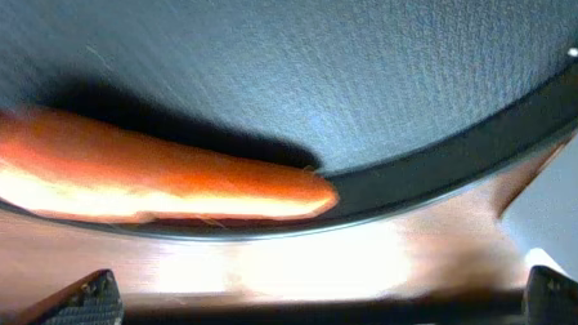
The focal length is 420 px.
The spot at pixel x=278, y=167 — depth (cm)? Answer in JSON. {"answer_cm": 18.7}
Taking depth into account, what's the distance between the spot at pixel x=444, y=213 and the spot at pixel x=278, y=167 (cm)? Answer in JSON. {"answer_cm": 13.5}
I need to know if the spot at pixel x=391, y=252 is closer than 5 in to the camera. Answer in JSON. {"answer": false}
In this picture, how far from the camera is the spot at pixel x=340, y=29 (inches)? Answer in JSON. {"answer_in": 6.0}
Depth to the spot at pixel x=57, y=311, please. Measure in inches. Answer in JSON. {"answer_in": 3.1}
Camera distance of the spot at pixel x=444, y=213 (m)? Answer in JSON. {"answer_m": 0.265}
